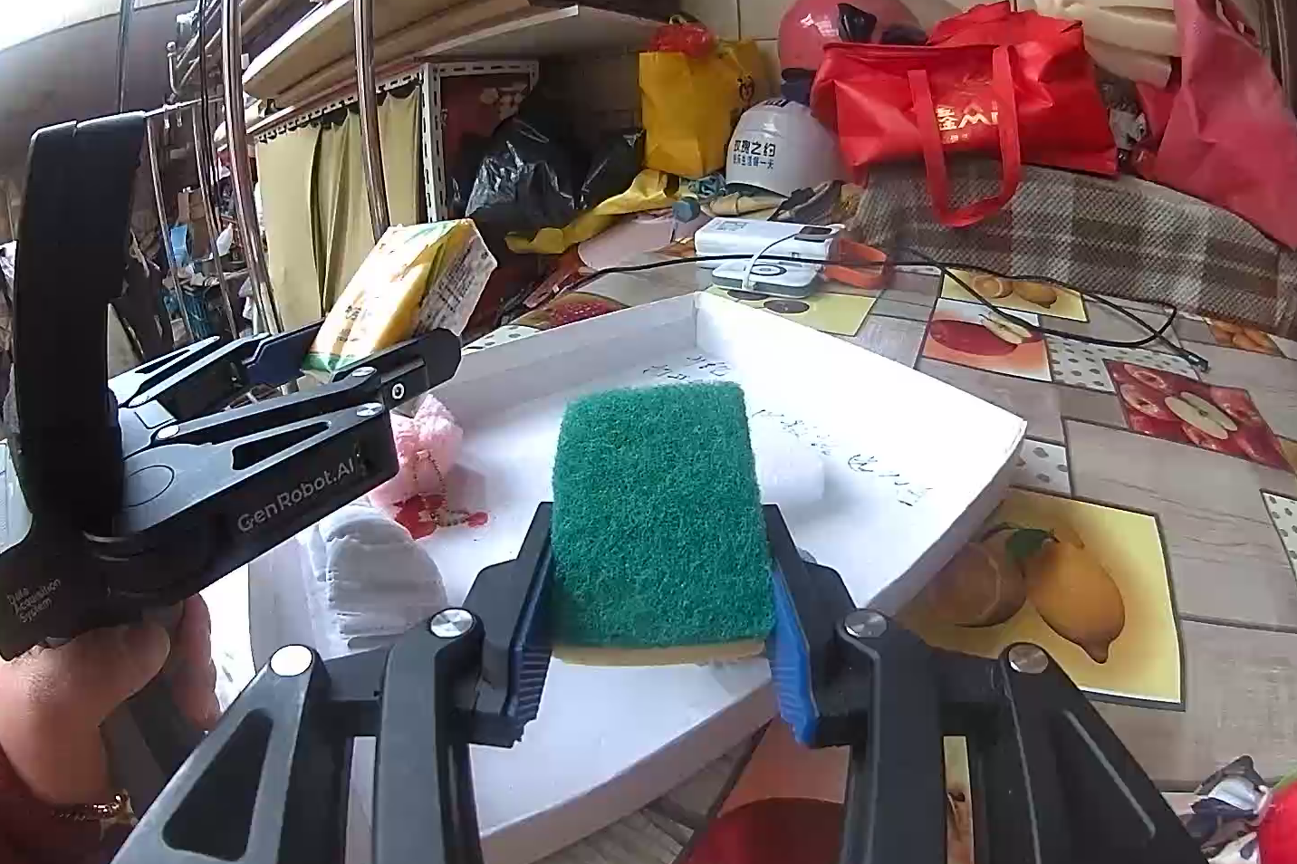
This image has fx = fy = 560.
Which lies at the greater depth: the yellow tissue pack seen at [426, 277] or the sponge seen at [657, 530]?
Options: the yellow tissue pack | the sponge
the yellow tissue pack
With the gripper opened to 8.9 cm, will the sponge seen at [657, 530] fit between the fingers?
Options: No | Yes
Yes
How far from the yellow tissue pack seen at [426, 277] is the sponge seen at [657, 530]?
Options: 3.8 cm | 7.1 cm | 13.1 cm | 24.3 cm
13.1 cm
